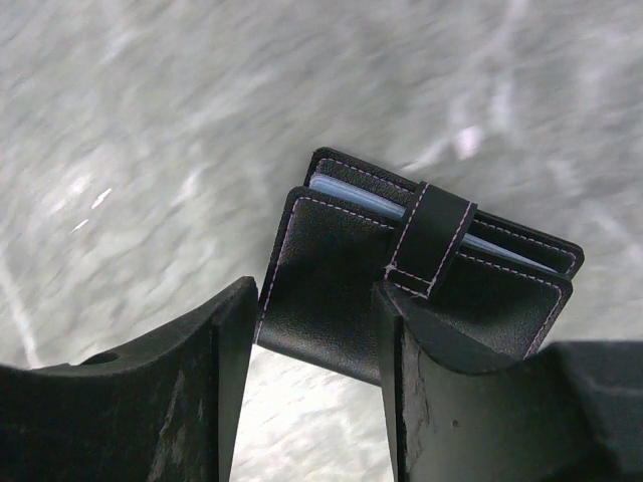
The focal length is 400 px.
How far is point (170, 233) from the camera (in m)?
0.163
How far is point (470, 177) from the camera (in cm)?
15.0
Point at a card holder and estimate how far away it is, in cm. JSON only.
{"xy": [338, 246], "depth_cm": 14.2}
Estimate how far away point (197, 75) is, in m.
0.148
